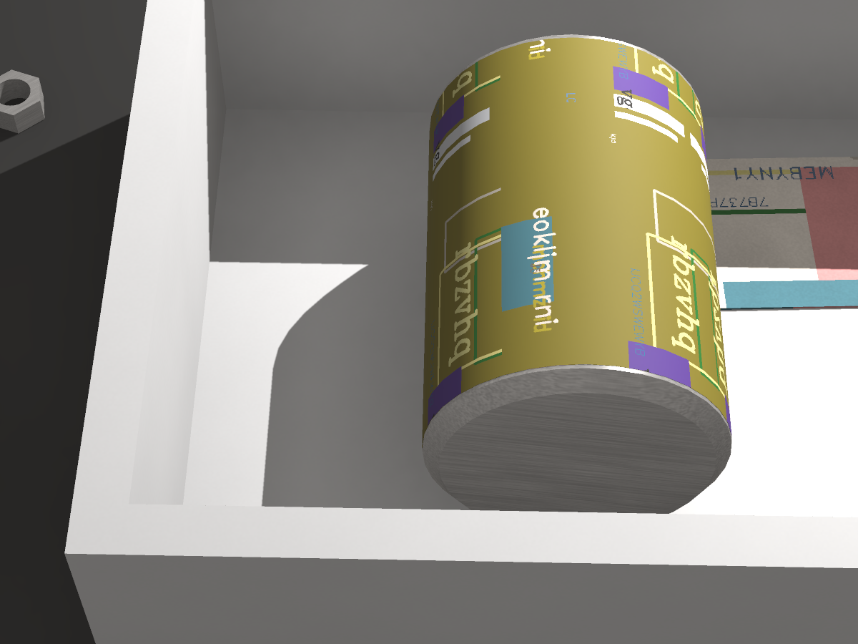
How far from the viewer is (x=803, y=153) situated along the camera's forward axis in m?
0.53

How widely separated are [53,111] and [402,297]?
0.13 meters

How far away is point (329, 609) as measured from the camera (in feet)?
1.30

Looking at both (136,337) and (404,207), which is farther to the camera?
(404,207)

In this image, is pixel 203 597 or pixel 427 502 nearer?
pixel 203 597

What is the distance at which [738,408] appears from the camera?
0.48 m

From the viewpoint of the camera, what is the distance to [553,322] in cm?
40.9

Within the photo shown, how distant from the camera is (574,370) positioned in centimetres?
40.1

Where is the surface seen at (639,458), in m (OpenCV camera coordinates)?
(0.050, 0.032, 0.425)

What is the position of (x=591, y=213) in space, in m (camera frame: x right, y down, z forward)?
(0.039, -0.026, 0.426)

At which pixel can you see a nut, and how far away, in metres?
[25,109], 0.535 metres

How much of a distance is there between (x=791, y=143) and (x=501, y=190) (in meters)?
0.14

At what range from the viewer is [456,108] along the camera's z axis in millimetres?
465

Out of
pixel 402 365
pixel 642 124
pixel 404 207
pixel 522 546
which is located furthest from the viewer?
pixel 404 207

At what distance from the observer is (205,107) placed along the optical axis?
1.625ft

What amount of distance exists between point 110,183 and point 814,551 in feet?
0.81

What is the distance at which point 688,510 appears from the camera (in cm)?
46.5
